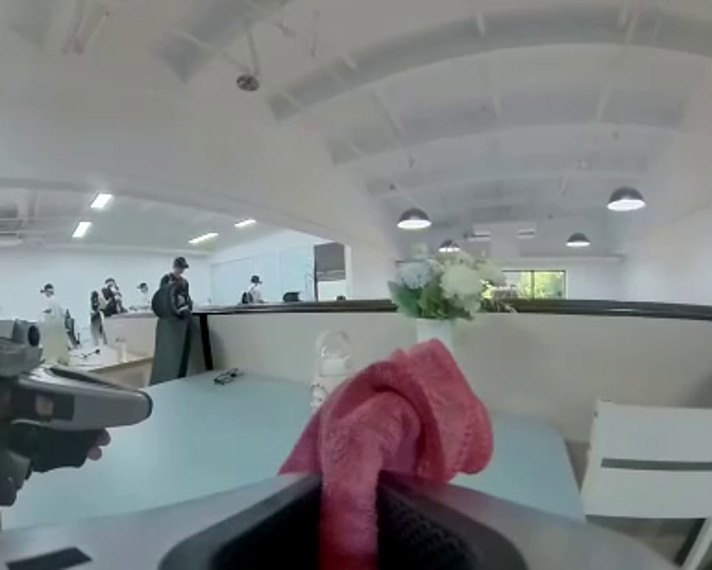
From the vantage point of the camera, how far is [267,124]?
3566 millimetres

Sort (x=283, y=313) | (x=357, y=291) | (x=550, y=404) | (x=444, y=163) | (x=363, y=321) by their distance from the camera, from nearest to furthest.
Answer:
1. (x=550, y=404)
2. (x=363, y=321)
3. (x=283, y=313)
4. (x=444, y=163)
5. (x=357, y=291)

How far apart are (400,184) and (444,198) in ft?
3.070

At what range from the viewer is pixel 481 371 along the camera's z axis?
0.596 meters

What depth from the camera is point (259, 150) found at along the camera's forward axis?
3.628 m

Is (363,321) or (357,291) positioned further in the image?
(357,291)

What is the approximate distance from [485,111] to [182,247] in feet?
20.281

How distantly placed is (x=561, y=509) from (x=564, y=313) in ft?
1.353

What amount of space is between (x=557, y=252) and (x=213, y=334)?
6205 millimetres

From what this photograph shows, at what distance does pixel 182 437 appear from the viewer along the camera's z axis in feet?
1.556

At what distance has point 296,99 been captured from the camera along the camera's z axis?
10.697 feet

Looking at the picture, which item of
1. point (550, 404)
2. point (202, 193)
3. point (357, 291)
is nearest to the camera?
point (550, 404)

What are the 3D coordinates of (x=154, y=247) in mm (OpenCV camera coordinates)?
(-4171, -925, 5121)

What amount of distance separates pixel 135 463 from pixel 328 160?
16.217 ft

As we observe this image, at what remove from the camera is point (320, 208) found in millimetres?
4835

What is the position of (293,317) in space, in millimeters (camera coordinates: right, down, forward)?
(-206, 102, 889)

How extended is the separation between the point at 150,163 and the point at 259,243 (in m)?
3.464

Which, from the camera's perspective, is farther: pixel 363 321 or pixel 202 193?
pixel 202 193

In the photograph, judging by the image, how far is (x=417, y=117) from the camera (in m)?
3.767

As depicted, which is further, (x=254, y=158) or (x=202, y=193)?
(x=254, y=158)

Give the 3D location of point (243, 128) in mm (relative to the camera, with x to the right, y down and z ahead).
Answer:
(-1422, -2049, 3312)

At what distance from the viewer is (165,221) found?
5.166m

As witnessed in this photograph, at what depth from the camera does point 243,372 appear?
38.45 inches
